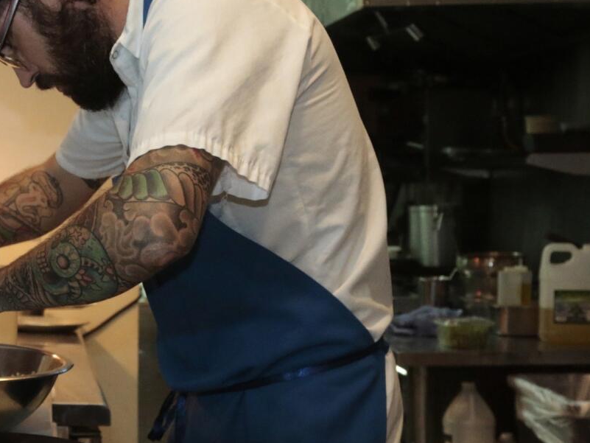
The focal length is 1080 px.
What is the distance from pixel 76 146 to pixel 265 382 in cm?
60

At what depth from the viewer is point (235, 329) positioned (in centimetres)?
160

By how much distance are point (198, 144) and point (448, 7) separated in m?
3.52

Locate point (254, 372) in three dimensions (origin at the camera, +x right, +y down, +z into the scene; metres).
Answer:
(-0.06, 0.22, 1.59)

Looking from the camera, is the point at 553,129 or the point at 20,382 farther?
the point at 553,129

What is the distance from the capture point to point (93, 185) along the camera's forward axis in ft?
6.53

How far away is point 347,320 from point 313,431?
167 mm

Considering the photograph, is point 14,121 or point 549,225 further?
point 549,225

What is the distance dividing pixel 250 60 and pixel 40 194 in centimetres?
76

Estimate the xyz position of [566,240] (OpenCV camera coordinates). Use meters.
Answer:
(1.11, 0.08, 4.58)

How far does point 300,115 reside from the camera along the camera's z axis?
1509 millimetres

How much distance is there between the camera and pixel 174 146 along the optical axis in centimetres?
128

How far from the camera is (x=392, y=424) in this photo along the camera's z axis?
166cm

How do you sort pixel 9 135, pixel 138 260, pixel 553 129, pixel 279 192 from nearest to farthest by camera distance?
pixel 138 260, pixel 279 192, pixel 9 135, pixel 553 129

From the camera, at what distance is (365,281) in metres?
1.60

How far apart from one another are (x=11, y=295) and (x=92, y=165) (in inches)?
22.6

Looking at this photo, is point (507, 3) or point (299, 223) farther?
point (507, 3)

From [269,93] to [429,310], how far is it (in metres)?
2.68

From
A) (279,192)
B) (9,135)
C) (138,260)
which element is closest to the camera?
(138,260)

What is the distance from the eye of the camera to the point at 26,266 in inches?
54.2

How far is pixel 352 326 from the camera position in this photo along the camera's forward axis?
62.7 inches

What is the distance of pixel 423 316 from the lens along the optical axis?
3905mm

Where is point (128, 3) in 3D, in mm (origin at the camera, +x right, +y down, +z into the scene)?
(-237, -311, 1516)
